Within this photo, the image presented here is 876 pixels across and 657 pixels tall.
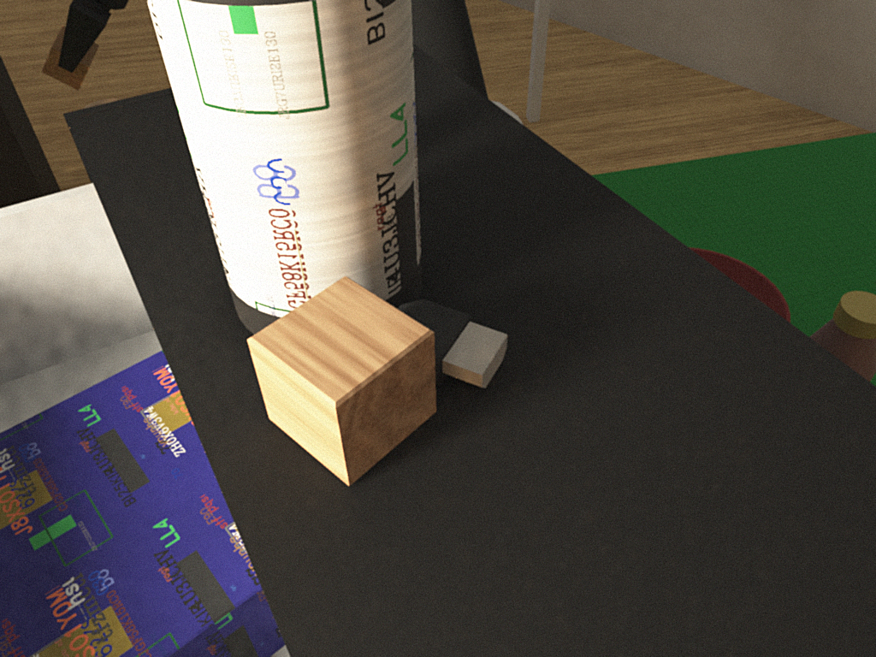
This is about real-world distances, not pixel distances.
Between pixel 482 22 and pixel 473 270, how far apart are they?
345.7cm

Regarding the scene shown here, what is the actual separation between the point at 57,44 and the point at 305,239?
0.741 m

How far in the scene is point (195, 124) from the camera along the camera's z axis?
7.50 inches

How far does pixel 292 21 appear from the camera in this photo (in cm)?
16.3

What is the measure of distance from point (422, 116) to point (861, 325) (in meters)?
0.298

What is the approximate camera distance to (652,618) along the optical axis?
0.173m

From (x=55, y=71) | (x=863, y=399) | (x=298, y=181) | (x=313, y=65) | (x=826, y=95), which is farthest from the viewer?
(x=826, y=95)

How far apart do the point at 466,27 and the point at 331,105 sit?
43.2 cm

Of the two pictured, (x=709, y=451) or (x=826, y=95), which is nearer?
(x=709, y=451)

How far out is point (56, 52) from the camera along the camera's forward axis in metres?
0.777

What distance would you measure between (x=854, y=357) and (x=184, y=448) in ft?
1.311

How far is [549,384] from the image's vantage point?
0.744 feet

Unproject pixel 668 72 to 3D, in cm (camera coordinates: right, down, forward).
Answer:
(96.3, -107.0, 300.8)

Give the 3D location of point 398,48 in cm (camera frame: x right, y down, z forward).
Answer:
(-1.0, -7.3, 18.7)

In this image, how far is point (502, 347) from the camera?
0.743 ft

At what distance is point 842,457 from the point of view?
0.206 metres

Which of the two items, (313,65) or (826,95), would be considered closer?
(313,65)

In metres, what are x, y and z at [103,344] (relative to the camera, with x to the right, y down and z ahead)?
(-0.198, 0.009, 0.427)

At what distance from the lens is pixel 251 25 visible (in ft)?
0.535

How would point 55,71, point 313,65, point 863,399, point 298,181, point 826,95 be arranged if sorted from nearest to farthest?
point 313,65, point 298,181, point 863,399, point 55,71, point 826,95

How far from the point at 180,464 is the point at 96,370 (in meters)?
0.146

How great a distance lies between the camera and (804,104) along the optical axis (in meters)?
2.766
